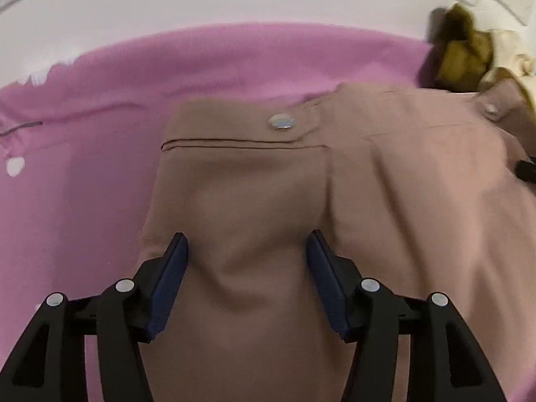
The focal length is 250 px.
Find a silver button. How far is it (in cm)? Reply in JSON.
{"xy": [280, 122], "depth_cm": 13.8}
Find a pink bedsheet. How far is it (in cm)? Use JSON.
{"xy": [82, 158], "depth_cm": 18.1}
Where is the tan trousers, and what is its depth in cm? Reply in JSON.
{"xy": [327, 220], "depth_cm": 10.9}
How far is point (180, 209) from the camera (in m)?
0.11
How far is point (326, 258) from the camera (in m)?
0.09
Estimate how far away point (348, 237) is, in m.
0.10
